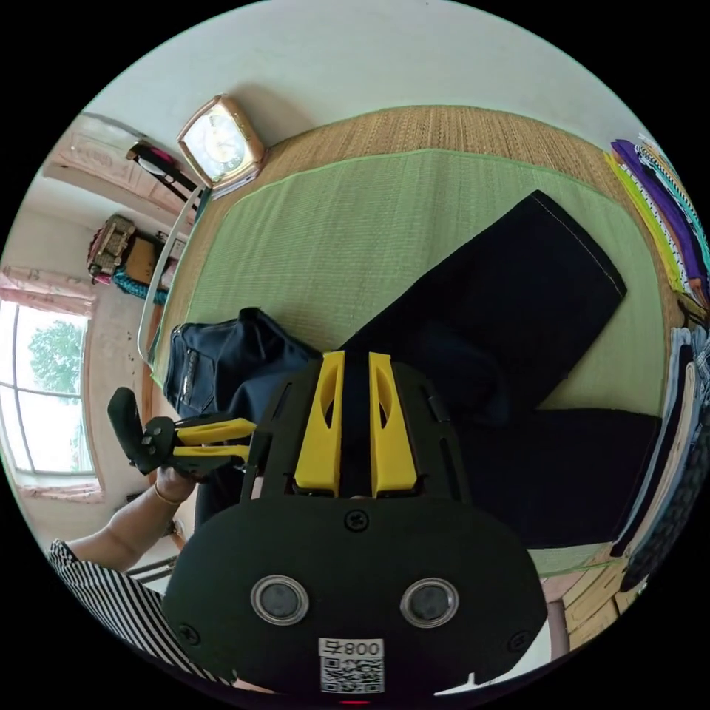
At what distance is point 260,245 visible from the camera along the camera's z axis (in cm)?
48.6

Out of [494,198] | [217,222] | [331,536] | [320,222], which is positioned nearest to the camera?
[331,536]

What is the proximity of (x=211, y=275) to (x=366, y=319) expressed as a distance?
0.601 meters

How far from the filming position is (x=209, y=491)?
392mm

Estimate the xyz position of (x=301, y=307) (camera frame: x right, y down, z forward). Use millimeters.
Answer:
(-107, -110, 404)

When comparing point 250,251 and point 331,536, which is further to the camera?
point 250,251

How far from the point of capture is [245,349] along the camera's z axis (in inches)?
15.77

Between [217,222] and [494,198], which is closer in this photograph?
[494,198]

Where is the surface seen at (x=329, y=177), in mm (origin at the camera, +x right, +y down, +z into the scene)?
(-65, -482, 417)

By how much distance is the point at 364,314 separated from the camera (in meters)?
0.347

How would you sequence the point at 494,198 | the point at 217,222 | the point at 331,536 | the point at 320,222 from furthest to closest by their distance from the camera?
the point at 217,222, the point at 320,222, the point at 494,198, the point at 331,536

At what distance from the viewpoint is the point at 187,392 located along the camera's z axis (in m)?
0.478

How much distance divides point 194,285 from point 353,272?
2.217 feet

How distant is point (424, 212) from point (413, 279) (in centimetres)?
14.3

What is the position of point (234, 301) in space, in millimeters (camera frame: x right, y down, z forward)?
(-327, -164, 499)

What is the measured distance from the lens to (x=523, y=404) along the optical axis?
210 mm

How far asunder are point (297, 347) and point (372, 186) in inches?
15.27

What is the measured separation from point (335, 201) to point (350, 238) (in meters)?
0.134

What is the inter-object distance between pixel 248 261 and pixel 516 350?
631 mm

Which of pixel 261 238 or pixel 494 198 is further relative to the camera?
pixel 261 238

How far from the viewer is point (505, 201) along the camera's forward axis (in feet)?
0.811

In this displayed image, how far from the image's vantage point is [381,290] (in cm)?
33.7

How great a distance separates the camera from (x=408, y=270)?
0.320m
